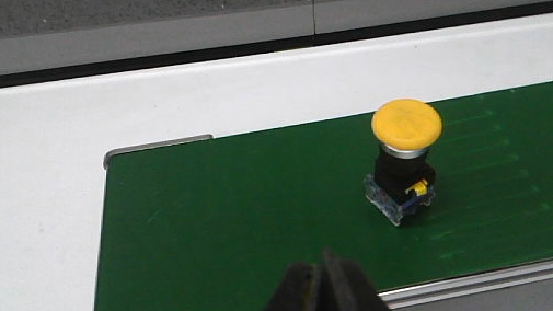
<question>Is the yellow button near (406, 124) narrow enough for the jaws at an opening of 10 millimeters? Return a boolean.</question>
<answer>false</answer>
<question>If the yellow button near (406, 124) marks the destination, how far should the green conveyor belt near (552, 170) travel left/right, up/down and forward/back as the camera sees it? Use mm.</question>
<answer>112 millimeters left, 23 millimeters up, 87 millimeters back</answer>
